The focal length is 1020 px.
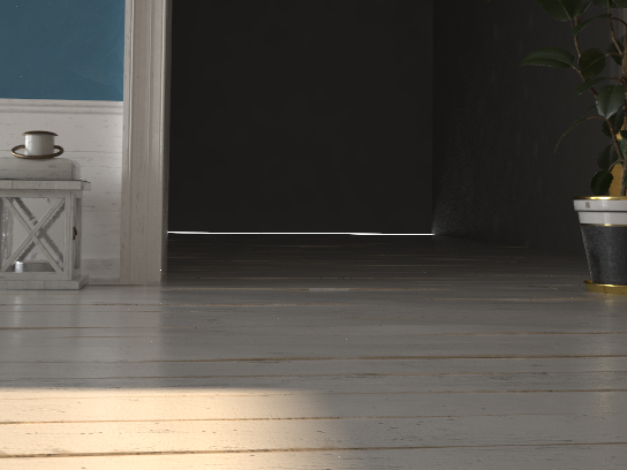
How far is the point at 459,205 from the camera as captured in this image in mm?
8495

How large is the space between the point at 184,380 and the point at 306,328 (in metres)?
0.65

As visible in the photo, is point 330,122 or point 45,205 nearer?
point 45,205

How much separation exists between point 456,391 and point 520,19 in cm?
569

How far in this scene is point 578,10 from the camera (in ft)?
10.2

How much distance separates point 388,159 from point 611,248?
21.5 feet

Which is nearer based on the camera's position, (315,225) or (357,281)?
(357,281)

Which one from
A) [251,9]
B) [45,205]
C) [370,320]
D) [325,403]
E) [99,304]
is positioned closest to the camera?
[325,403]

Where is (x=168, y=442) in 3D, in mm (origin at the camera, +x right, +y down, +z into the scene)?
(-155, 222, 1124)

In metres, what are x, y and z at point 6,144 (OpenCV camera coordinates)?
(-1.01, -0.30, 3.37)

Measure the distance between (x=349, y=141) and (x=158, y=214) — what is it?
20.4 ft

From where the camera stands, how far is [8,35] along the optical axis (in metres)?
3.36

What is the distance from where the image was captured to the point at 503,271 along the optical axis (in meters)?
4.12

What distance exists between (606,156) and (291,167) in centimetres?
625

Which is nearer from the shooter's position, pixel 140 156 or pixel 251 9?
pixel 140 156

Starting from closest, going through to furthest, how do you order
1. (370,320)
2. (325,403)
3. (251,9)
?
(325,403)
(370,320)
(251,9)

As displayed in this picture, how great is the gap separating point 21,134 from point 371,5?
6568 mm

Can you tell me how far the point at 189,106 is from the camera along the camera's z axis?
9.37 meters

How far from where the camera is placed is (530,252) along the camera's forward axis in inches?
228

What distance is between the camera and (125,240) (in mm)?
3366

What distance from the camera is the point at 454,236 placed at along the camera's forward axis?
28.4ft

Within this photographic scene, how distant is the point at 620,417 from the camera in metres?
1.26

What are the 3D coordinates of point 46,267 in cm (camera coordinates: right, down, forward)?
(-80, 10, 310)
